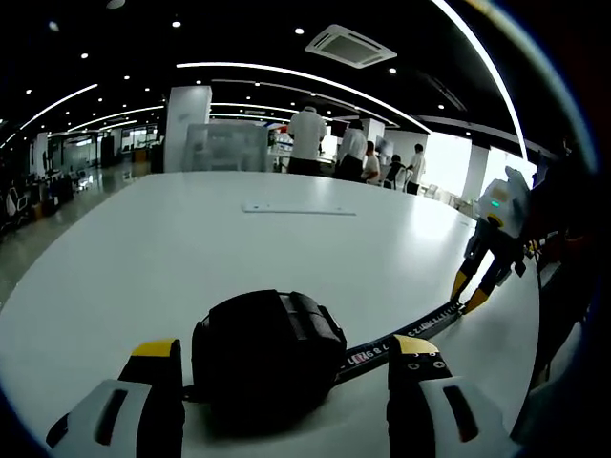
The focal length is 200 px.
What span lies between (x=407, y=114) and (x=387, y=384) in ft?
22.315

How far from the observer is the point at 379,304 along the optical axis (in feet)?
0.698

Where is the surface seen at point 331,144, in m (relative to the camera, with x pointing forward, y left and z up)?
(5.300, -1.034, 2.818)

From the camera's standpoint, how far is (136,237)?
0.866 ft

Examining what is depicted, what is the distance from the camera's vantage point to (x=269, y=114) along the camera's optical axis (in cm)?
539.4

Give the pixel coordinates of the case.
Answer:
(267,334)

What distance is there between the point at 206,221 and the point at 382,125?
7.511 metres

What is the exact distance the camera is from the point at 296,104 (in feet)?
17.879

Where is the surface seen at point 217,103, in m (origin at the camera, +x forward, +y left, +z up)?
(4.771, 2.404, 4.232)

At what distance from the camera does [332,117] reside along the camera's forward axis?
18.531 feet

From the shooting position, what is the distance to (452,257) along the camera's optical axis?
0.358 metres

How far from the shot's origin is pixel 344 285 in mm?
239

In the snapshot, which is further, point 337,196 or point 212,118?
point 212,118

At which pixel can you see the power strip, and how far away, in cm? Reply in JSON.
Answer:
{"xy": [298, 209], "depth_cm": 46.8}

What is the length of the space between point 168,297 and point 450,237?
0.682m

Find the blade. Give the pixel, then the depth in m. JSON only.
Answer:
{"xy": [435, 322], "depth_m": 0.181}

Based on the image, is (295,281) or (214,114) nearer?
(295,281)

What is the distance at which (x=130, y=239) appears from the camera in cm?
25.4

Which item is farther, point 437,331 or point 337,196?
point 337,196

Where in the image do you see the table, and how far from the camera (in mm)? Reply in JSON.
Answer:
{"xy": [192, 238], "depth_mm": 290}

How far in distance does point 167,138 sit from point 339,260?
18.064 ft
